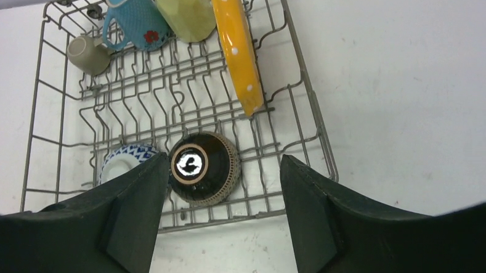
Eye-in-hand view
Is the blue-white bowl @ (132, 154) most distant from the right or left edge of the photo? -> right
Sliding the blue-white bowl @ (132, 154) straight sideways out of the frame, which way is the shorter trip, left or right? -> left
